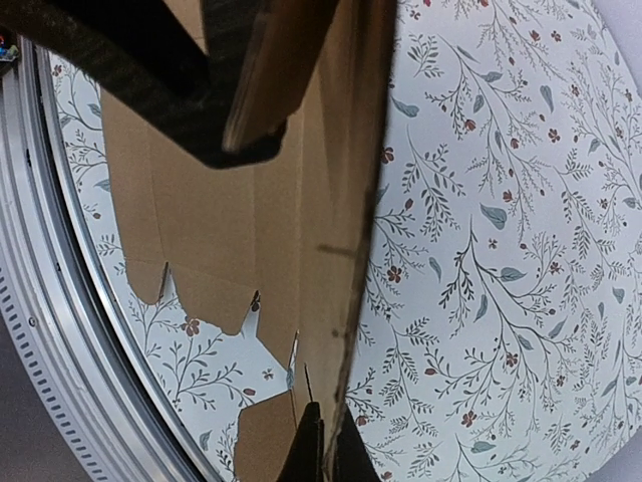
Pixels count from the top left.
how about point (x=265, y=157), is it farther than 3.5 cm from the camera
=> Yes.
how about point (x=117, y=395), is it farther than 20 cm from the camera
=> Yes.
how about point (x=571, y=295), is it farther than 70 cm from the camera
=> No.
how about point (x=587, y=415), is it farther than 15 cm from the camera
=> Yes.
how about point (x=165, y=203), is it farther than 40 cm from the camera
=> No.
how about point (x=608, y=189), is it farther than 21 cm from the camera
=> Yes.
